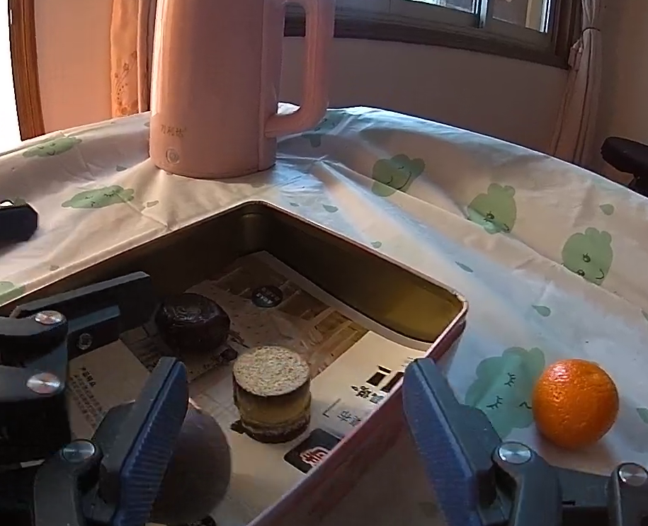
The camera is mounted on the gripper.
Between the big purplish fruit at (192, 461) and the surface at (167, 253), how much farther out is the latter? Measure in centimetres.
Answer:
Just about 11.5 cm.
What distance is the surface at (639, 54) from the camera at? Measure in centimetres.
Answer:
Around 168.4 cm.
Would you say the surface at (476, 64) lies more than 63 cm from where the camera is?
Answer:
yes
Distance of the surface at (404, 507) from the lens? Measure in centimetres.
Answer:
About 15.2 cm from the camera.
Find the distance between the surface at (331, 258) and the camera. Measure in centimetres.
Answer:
Roughly 24.8 cm.
